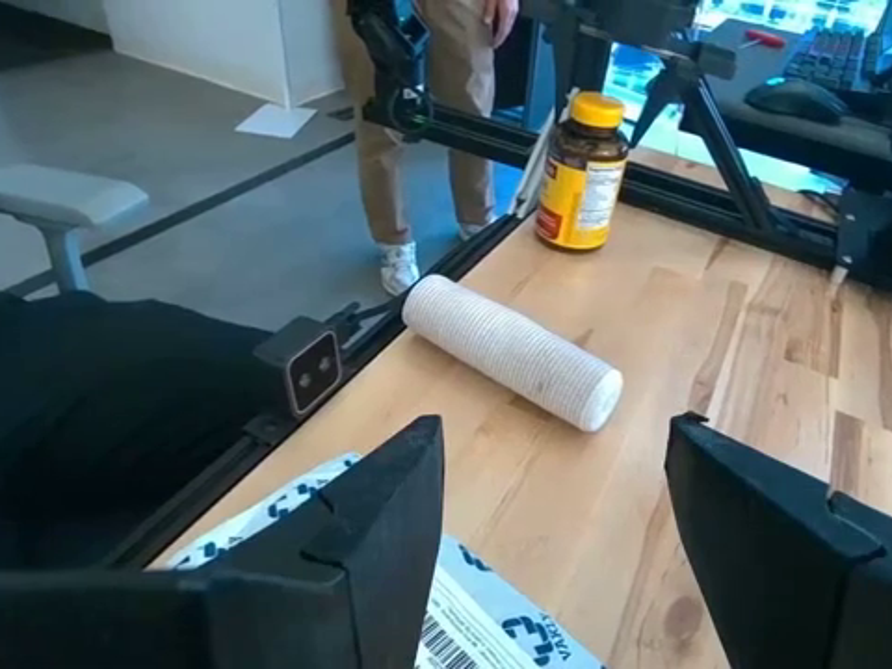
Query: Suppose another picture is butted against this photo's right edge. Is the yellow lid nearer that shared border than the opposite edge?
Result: Yes
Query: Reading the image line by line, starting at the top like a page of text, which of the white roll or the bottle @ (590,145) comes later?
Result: The white roll
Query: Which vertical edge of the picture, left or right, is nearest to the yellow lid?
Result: Right
